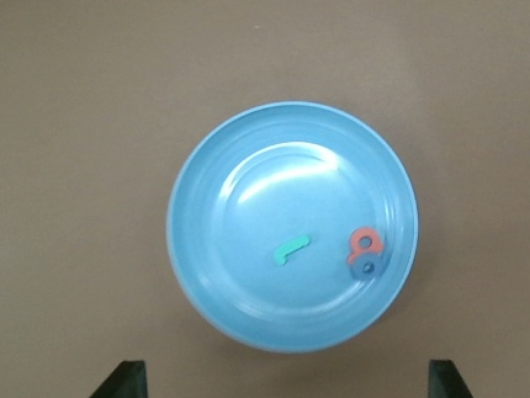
Operator: What distance separates the blue plate at x=291, y=247 from the camera, in centimetres?
Robot: 39.0
